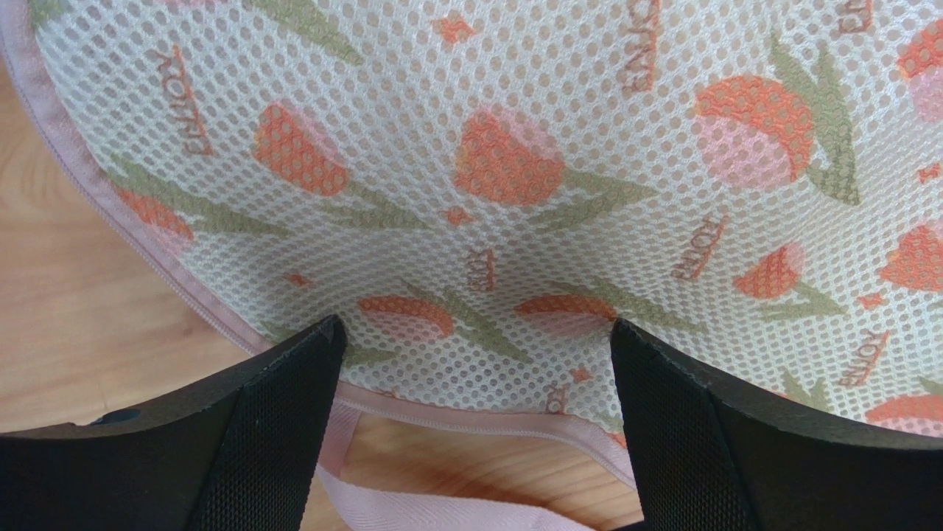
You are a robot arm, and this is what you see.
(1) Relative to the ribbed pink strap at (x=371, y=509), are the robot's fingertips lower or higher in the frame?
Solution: higher
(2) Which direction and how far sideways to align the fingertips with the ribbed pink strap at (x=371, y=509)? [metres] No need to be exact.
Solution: left: 0.04
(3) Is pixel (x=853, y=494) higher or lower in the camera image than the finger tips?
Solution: lower
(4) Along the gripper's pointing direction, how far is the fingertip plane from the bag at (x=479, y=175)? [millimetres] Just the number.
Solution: 18
